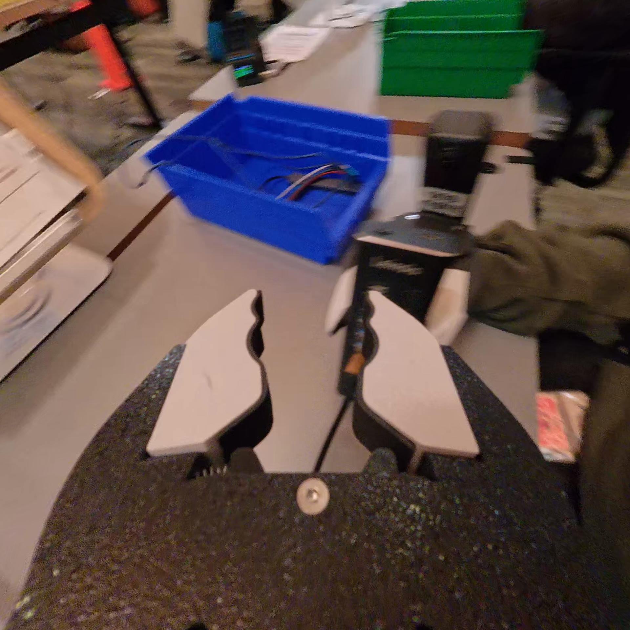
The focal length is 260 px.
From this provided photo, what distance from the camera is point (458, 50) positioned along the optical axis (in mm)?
503

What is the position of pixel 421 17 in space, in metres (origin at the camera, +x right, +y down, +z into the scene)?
(0.249, -0.695, 0.617)

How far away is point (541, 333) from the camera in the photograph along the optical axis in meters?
0.35

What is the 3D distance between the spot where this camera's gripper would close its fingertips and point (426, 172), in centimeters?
14.7

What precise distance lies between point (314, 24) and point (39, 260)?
110.3 centimetres

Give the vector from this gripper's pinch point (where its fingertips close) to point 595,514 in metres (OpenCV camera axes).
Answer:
(0.253, 0.191, 0.095)

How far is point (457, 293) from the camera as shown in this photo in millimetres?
198

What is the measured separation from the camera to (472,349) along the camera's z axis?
0.30 m

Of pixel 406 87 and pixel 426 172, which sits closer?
pixel 426 172

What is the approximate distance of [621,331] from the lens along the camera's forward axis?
0.32 meters

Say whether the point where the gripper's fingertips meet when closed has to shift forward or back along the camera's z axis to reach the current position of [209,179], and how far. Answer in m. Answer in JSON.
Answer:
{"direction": "forward", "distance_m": 0.183}

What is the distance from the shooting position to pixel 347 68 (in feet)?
2.25

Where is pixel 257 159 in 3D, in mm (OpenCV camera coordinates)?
(-113, -304, 518)

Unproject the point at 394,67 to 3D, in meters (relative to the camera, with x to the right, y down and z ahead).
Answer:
(0.166, -0.516, 0.550)

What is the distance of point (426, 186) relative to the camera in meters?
0.22

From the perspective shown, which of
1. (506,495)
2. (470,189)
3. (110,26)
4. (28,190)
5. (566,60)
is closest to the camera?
(506,495)

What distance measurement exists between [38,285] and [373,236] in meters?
0.49

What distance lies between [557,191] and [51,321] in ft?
6.97

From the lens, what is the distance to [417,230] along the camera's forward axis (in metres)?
0.15

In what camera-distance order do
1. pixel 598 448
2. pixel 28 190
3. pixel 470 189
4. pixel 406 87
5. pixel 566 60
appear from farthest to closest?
pixel 566 60
pixel 406 87
pixel 28 190
pixel 598 448
pixel 470 189

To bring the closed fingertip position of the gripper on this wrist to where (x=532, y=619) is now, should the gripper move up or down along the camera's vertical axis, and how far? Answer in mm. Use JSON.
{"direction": "down", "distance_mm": 53}

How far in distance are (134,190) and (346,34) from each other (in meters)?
0.81

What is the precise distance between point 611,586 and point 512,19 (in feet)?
3.17

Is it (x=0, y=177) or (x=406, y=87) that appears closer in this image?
(x=0, y=177)

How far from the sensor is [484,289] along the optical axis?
280mm

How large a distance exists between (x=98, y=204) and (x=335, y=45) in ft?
2.77

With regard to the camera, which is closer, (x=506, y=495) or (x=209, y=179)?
(x=506, y=495)
